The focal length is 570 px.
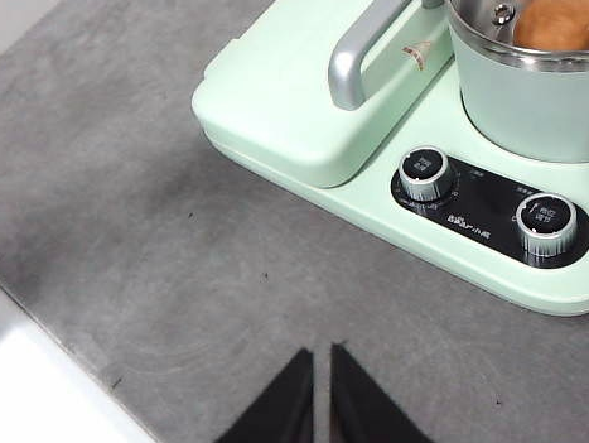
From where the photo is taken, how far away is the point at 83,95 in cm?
70.3

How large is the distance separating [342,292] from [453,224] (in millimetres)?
107

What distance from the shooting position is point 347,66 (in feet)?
1.28

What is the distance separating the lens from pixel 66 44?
2.576 ft

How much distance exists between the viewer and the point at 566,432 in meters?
0.33

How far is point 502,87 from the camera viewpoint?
33.6 centimetres

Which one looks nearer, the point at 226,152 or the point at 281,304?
the point at 281,304

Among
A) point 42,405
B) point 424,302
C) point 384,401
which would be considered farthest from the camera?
point 42,405

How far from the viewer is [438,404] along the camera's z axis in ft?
1.19

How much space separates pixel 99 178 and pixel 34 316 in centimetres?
15.6

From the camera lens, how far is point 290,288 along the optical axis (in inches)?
17.71

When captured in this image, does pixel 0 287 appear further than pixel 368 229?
Yes

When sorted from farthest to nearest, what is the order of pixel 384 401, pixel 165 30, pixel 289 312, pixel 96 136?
pixel 165 30, pixel 96 136, pixel 289 312, pixel 384 401

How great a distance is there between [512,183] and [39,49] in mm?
689

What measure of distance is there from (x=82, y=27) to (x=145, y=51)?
14.7 centimetres

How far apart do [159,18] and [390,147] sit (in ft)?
1.49

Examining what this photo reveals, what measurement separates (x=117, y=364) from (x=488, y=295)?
296 mm

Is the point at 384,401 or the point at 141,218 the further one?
the point at 141,218

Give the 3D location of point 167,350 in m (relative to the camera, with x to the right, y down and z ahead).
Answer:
(-0.102, 0.103, 0.459)

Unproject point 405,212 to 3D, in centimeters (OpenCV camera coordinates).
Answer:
(7.6, -0.6, 38.5)

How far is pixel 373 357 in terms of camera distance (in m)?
0.39

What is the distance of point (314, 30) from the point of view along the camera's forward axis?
1.554ft

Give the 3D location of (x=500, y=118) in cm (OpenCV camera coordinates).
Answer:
(13.1, -6.6, 36.0)
